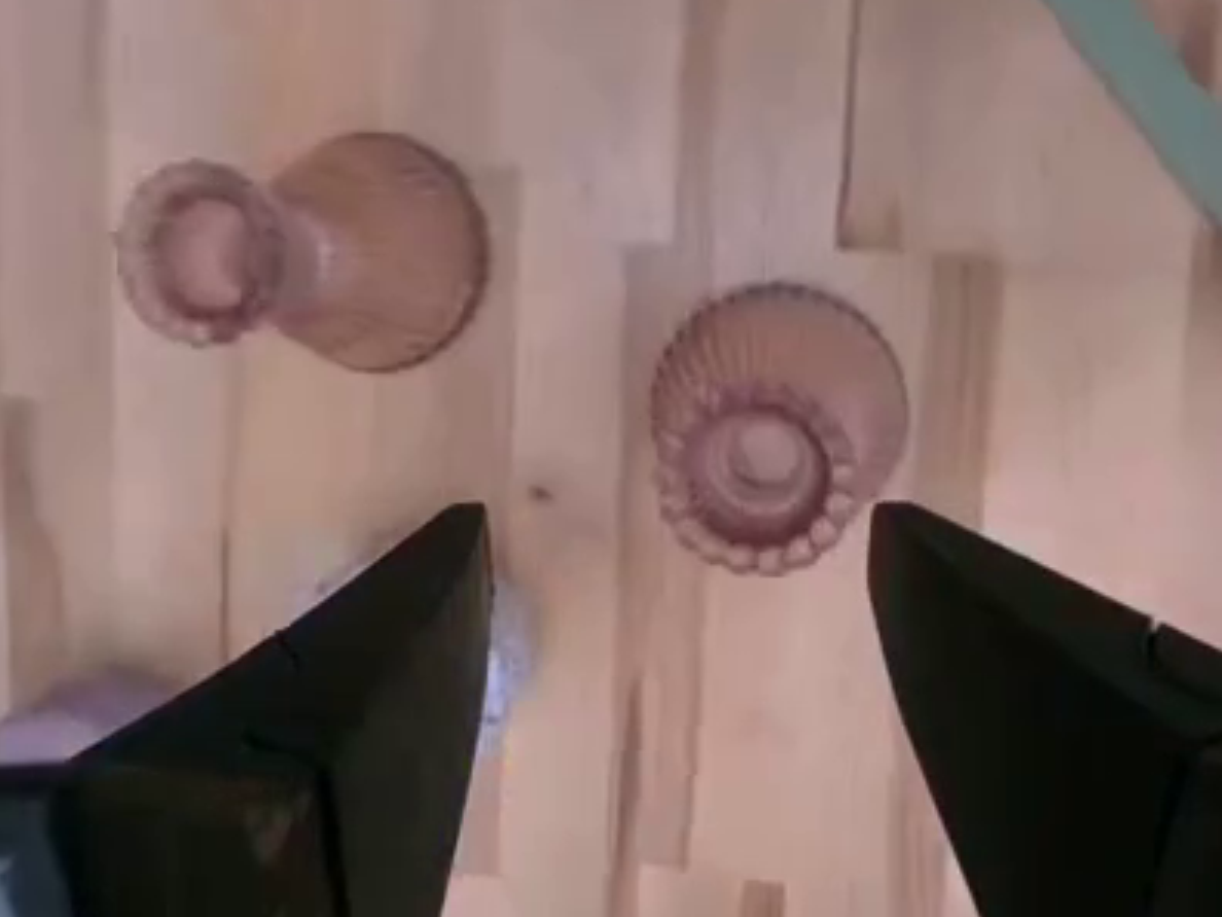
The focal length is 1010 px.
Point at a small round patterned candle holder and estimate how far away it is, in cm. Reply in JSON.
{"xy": [779, 381], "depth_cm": 28.1}
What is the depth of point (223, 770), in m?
0.06
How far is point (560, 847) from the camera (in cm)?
31.5
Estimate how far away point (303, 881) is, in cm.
5.5
